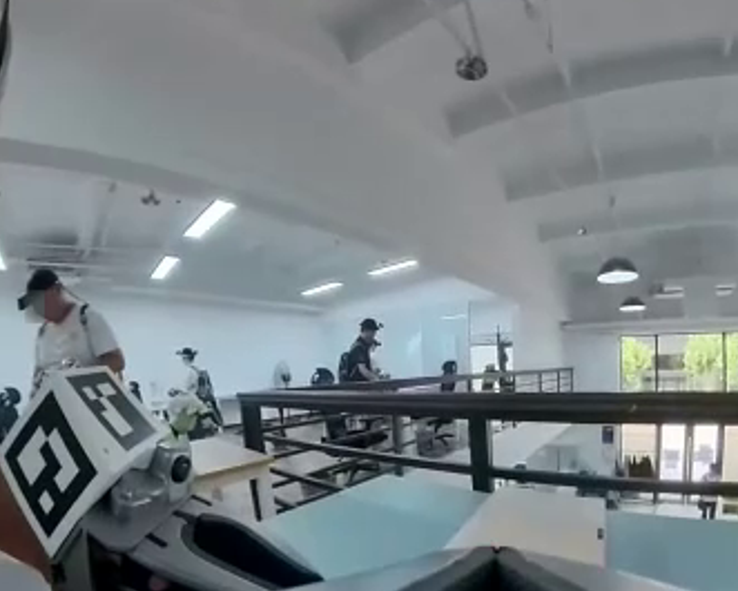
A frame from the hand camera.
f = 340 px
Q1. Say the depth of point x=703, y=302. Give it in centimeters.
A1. 389.9cm.

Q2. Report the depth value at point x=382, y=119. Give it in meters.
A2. 3.205m.

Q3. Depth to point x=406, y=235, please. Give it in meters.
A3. 3.252m.

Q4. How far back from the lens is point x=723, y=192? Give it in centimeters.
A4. 306.7cm.

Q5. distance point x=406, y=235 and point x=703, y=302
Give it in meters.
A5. 5.142m.

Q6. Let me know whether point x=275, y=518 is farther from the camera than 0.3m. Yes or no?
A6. Yes.

